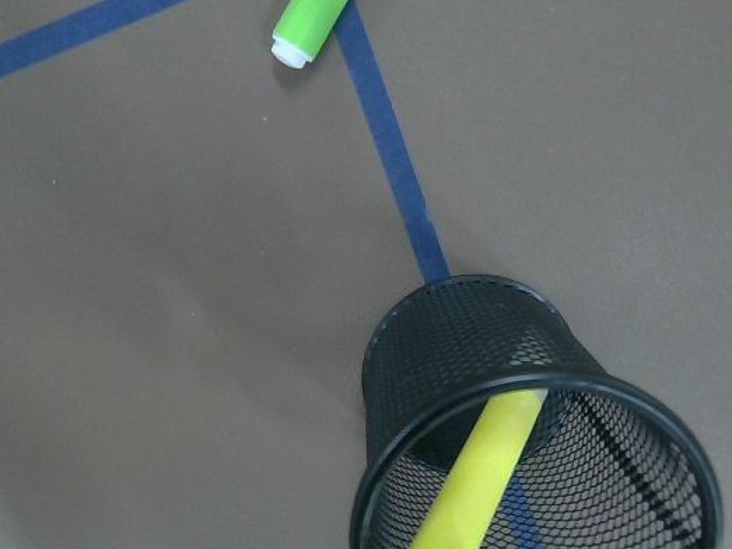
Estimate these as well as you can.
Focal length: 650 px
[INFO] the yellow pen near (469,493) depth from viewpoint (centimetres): 16.9
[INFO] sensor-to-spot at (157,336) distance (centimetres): 24.4
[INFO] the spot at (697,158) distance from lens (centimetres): 23.0
